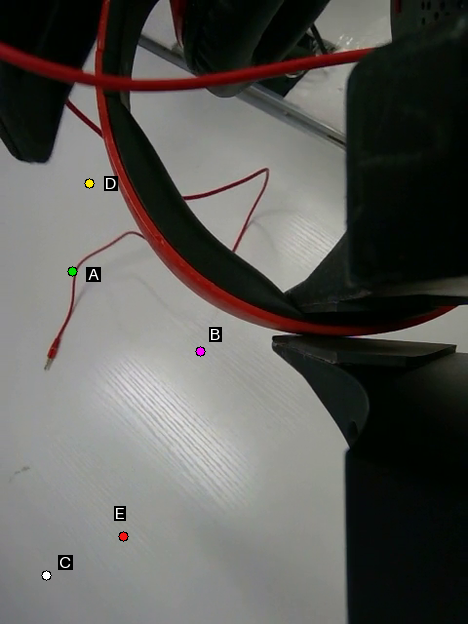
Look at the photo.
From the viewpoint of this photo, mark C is 36.5 cm away.
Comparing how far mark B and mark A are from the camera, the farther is mark A.
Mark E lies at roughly 36.4 cm from the camera.
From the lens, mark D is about 50.8 cm away.
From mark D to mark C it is 44.9 cm.
